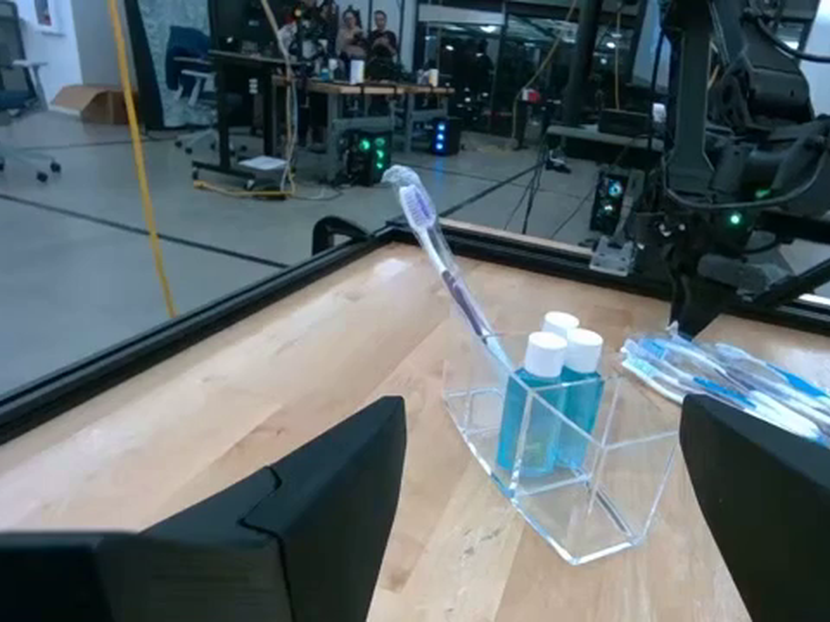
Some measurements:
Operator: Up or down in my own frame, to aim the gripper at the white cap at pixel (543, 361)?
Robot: Down
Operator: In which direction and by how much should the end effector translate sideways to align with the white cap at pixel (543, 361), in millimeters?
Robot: 21 millimeters right
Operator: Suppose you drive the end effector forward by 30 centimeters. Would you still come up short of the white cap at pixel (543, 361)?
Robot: No
